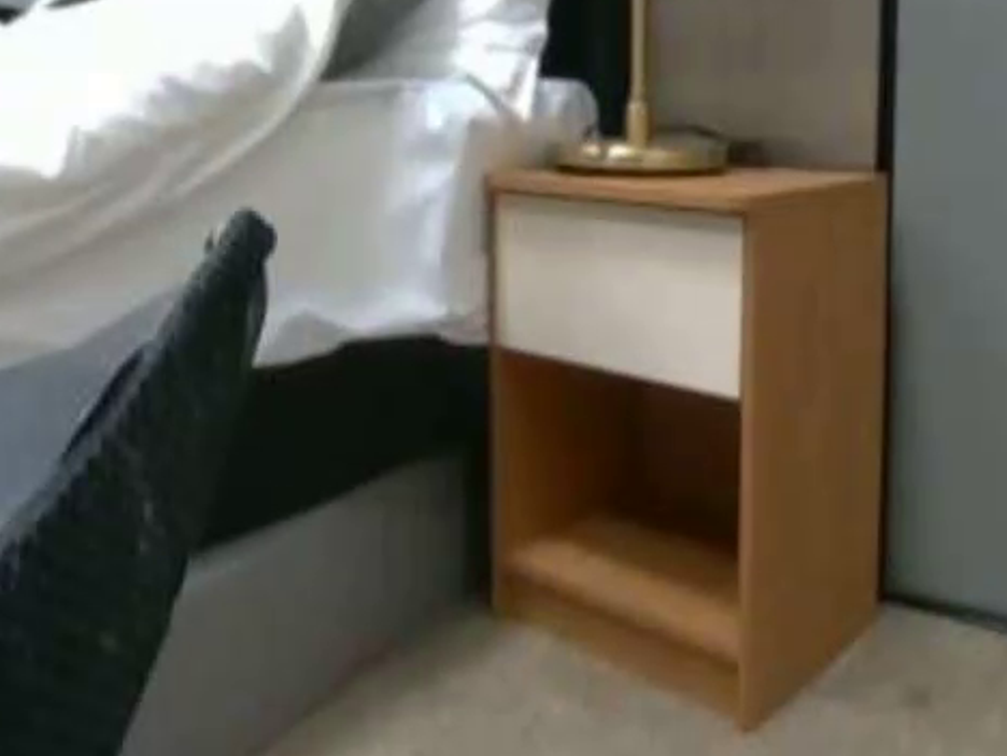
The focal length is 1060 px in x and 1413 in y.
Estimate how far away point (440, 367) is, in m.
1.250
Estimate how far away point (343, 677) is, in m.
1.164
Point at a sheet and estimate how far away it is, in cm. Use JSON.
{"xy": [371, 182], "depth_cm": 109.4}
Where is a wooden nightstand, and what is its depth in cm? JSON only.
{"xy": [685, 326], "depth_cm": 107.8}
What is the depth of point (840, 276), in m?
1.165
